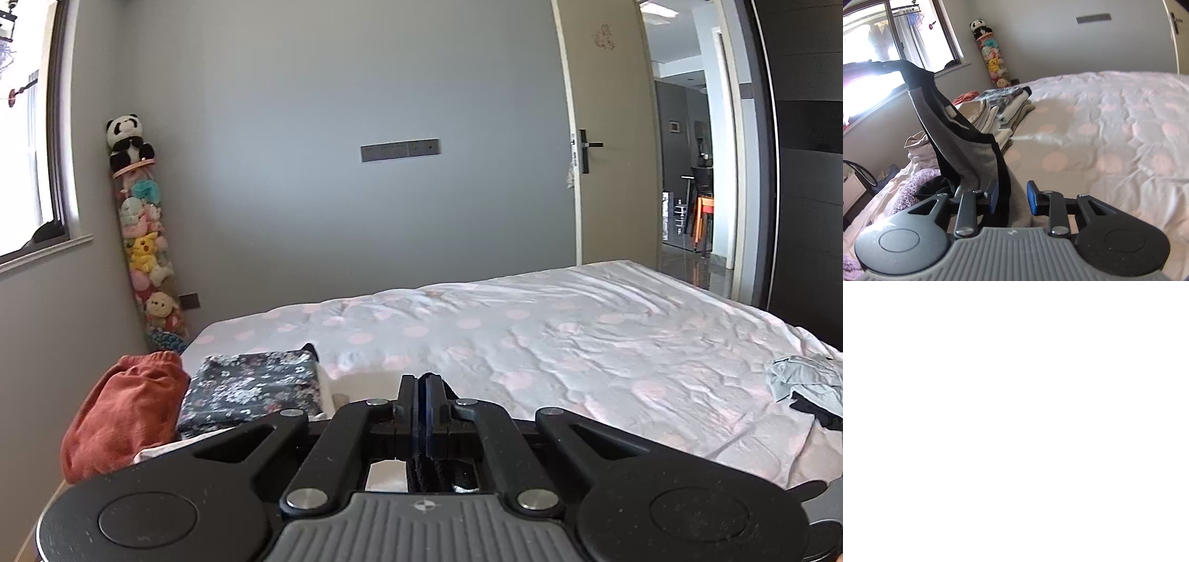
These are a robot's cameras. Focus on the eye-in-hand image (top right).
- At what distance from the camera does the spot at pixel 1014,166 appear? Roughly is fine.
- The depth is 0.48 m.
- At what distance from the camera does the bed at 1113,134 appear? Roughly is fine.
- The depth is 0.44 m.
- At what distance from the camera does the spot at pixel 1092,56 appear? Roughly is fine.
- The depth is 1.59 m.
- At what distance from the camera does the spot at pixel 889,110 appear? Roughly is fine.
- The depth is 1.19 m.
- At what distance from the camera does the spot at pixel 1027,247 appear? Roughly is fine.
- The depth is 0.05 m.
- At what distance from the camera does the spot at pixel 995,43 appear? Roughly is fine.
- The depth is 2.00 m.
